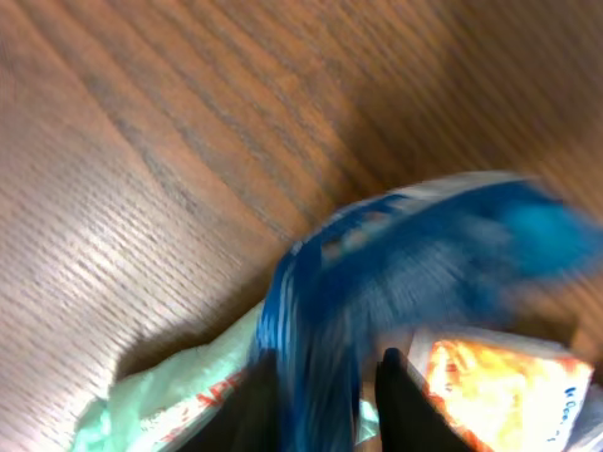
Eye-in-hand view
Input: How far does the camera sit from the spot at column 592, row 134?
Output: Estimated at 17.5 cm.
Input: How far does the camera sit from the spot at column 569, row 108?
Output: Estimated at 17.2 cm.
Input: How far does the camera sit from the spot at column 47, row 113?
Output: Estimated at 16.1 cm.
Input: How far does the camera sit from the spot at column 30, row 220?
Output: Estimated at 16.9 cm.
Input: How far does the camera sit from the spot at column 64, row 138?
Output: Estimated at 16.3 cm.
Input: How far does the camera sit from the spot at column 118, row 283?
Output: Estimated at 17.6 cm.
